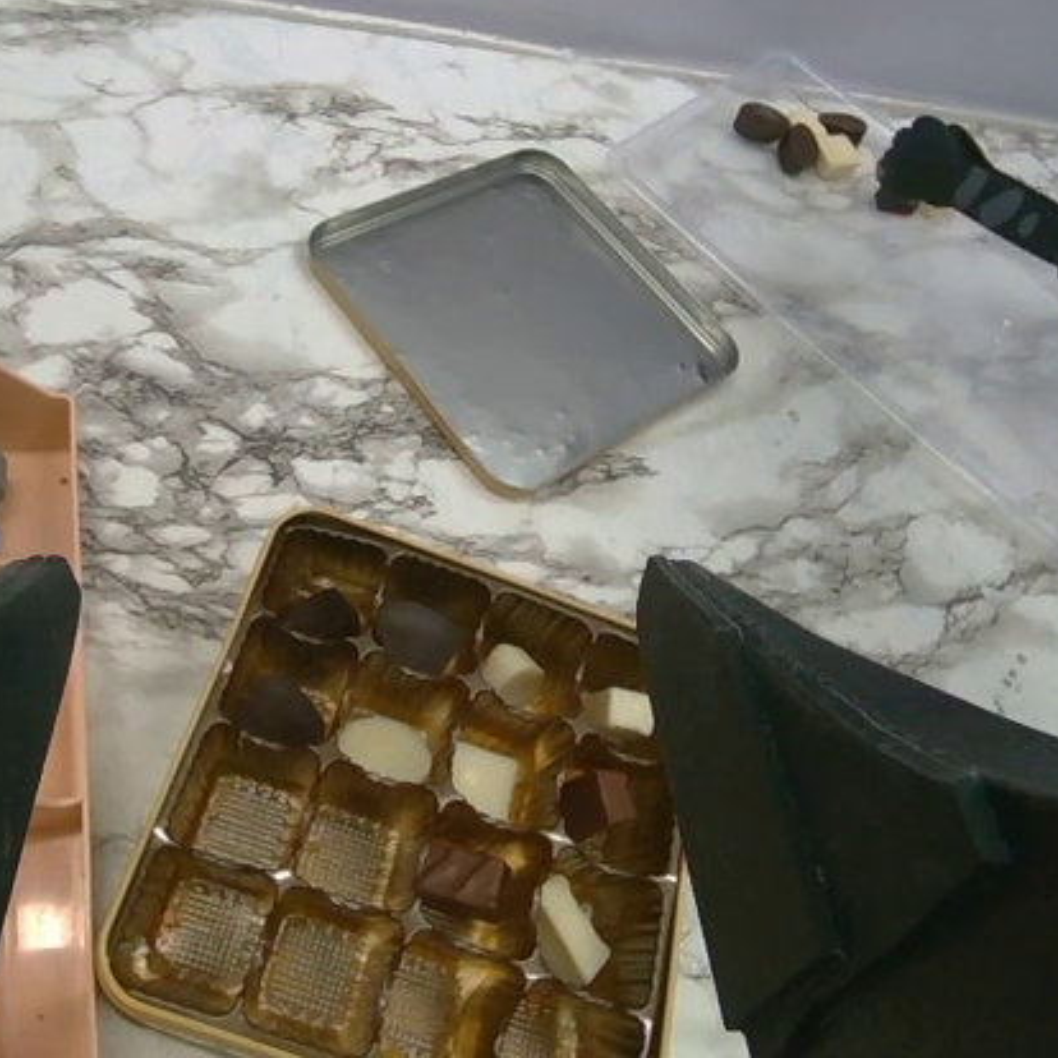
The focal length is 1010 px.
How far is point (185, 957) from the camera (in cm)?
33.9
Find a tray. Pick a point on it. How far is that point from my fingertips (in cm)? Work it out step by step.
Where the fingertips would meet: at (353, 584), depth ≈ 14.9 cm
Tray: at (269, 928), depth ≈ 34.5 cm
Forward = object depth - fingertip depth = 34.5 - 14.9 = 19.6 cm
Right of the fingertips ≈ -3.8 cm
Down from the fingertips ≈ 14.4 cm
Straight-line distance = √(forward² + right² + down²) = √(19.6² + (-3.8)² + 14.4²) = 24.6 cm
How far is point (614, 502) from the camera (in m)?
0.50
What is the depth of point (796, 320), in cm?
59.7
